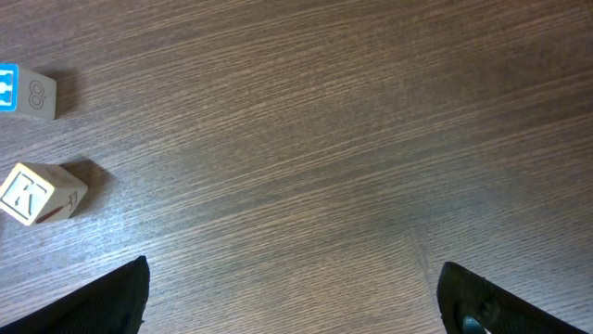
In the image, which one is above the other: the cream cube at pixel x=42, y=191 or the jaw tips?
the cream cube at pixel x=42, y=191
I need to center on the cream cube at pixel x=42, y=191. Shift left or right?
left
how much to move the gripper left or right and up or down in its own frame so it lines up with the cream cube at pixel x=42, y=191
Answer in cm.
left 15.7 centimeters; down 2.0 centimeters
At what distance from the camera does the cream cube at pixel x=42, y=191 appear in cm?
18.5 centimeters
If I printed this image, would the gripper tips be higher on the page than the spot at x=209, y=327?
yes
